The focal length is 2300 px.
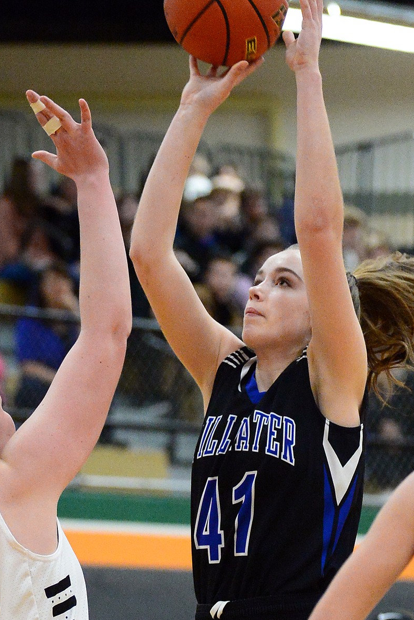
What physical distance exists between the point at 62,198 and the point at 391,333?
18523mm

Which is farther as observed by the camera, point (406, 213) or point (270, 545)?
point (406, 213)

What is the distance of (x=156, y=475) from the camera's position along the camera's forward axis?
17.2 metres

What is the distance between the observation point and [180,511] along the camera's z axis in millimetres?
16331

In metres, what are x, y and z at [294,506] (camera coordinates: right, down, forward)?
(0.21, 0.47, 5.52)

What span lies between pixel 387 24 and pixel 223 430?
1407 centimetres

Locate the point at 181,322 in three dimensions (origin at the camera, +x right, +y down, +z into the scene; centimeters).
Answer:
(-7, 3, 625)

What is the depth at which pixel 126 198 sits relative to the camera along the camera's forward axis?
23.5 meters

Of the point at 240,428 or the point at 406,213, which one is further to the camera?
the point at 406,213

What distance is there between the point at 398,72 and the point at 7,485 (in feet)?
92.0

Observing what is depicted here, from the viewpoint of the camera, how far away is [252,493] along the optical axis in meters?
5.58

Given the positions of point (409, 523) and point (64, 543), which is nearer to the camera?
point (409, 523)

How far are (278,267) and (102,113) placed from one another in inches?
1057

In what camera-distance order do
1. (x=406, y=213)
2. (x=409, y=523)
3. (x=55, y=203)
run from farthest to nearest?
(x=406, y=213) → (x=55, y=203) → (x=409, y=523)

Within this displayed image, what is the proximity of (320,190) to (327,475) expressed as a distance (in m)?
0.70

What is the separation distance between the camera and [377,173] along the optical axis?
29.0 metres

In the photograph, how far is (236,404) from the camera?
19.2 feet

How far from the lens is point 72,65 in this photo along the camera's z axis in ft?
106

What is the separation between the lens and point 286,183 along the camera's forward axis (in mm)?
30417

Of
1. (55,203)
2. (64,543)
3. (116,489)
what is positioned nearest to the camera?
(64,543)

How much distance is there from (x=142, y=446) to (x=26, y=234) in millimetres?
5674

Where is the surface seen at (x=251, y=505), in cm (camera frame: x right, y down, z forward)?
(11, 47, 556)

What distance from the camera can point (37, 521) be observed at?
16.3ft
